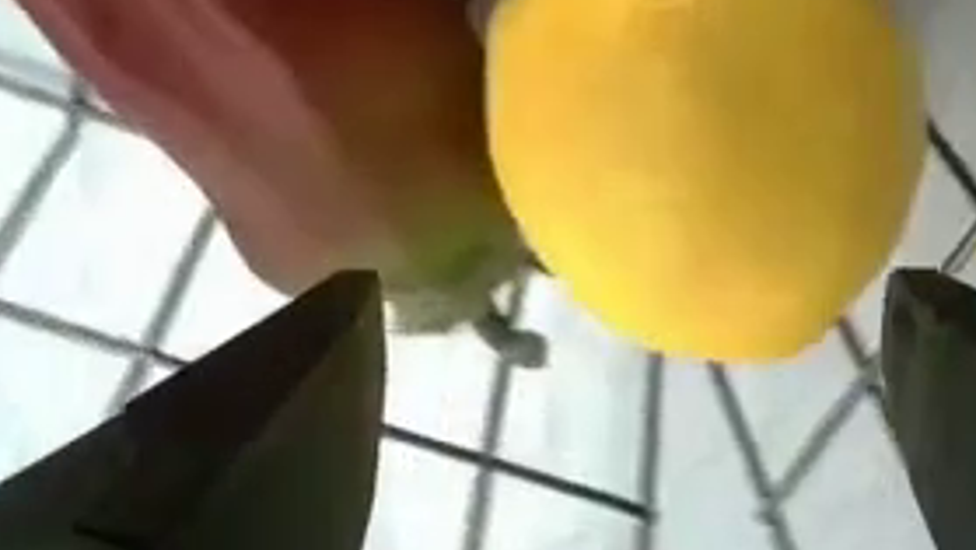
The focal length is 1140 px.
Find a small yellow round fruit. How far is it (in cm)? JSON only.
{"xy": [701, 61], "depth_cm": 12.3}
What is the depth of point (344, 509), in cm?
8.9
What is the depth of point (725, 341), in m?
0.133
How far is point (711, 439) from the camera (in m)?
0.215
